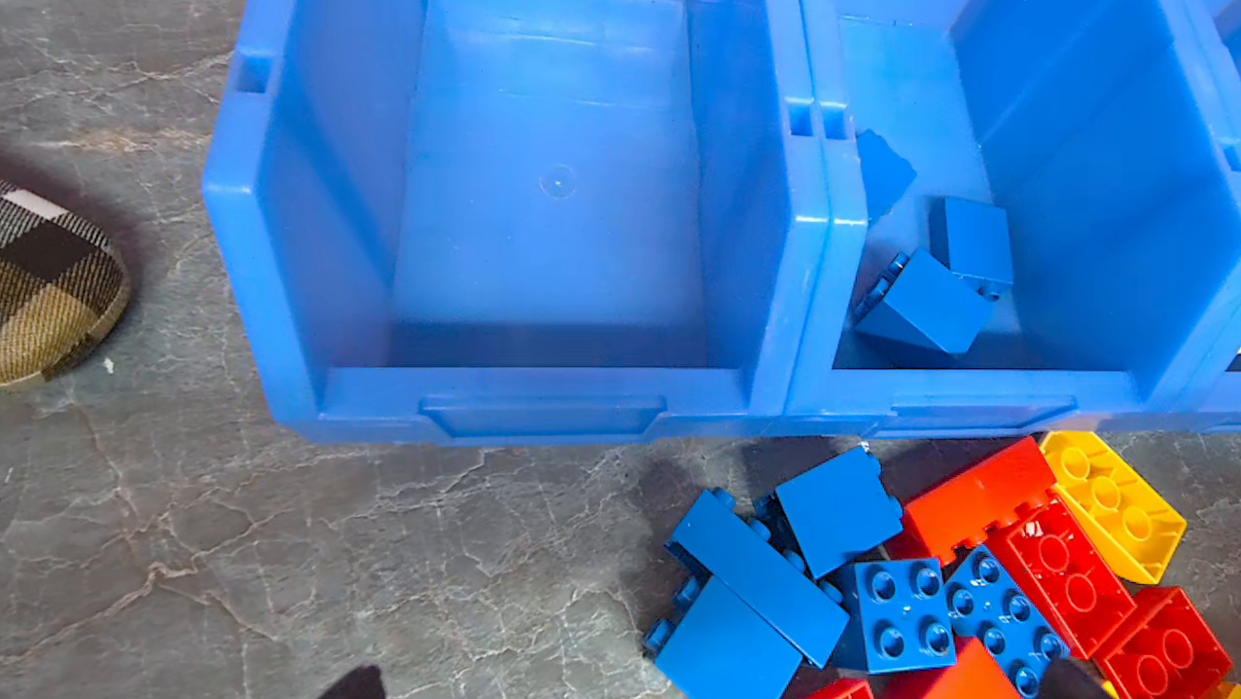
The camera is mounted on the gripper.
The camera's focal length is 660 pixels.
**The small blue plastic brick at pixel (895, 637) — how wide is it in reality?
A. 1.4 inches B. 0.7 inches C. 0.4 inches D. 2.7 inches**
A.

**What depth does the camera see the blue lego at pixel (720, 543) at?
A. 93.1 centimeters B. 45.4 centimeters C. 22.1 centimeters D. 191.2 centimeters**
C.

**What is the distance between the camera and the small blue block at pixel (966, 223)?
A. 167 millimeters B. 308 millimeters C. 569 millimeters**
B.

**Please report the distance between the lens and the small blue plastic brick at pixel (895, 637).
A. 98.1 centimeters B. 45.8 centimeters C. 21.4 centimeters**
C.

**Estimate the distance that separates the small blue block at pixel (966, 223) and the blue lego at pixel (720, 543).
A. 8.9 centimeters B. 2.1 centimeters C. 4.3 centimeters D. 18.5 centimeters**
D.

